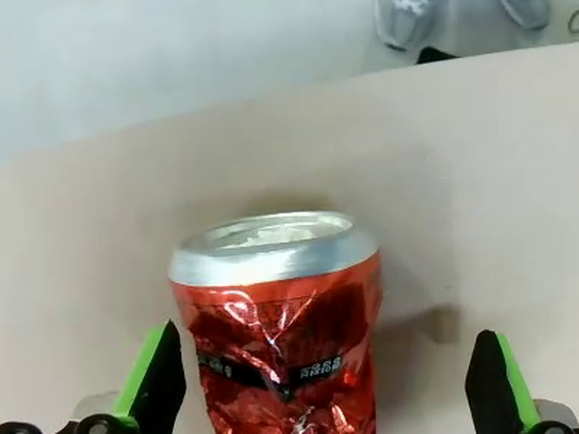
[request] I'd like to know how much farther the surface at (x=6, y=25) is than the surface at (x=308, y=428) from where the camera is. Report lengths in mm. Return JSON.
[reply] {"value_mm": 787}
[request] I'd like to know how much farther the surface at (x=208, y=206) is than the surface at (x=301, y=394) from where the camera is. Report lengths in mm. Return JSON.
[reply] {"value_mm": 20}
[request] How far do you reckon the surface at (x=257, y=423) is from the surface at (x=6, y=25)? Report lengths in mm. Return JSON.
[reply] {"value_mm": 1058}
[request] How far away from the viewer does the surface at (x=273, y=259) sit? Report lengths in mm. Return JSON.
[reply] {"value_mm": 110}
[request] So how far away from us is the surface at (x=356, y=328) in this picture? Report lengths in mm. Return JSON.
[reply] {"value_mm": 117}
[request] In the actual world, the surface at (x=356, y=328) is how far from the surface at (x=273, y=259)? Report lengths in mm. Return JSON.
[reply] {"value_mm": 26}
